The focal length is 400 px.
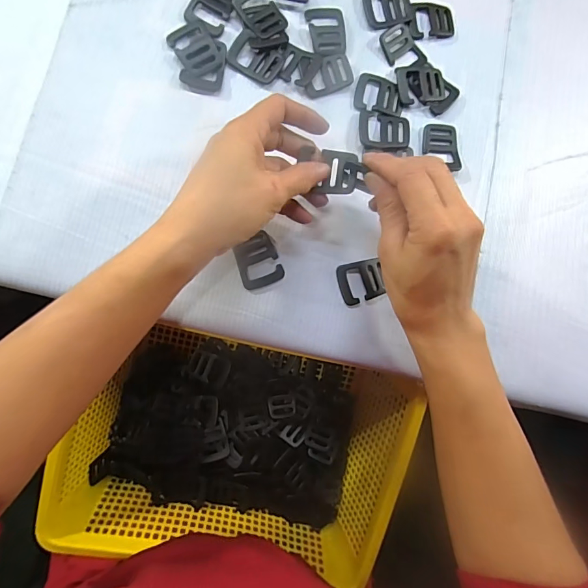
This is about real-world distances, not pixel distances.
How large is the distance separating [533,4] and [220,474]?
554 mm

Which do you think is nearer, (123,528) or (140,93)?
(140,93)

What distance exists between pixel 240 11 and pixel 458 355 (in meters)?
0.32

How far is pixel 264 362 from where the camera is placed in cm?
44.4

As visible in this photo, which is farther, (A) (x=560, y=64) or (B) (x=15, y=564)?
(B) (x=15, y=564)

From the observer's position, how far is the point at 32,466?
10.04 inches

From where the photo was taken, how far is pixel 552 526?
0.28 metres

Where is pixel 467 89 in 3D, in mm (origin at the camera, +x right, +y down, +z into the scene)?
(155, -183, 349)

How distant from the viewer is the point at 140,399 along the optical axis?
421mm

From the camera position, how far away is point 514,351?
1.140 ft

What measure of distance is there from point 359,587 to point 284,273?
1.014 ft

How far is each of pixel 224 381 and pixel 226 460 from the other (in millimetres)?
81

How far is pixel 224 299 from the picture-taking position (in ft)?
1.01

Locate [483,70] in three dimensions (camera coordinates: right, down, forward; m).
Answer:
(0.171, -0.203, 0.353)

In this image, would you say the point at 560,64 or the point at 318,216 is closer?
the point at 318,216

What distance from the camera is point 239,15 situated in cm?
31.8

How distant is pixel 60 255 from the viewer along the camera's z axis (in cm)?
29.3

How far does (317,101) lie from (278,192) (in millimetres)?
139

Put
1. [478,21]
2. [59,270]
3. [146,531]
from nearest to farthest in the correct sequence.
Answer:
[59,270] < [478,21] < [146,531]

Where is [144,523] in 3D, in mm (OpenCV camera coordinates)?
(-144, 221, 399)

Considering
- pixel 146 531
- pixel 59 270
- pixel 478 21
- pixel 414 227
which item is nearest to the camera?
pixel 414 227

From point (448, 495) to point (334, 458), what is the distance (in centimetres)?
16.3

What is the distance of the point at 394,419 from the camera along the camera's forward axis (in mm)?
393
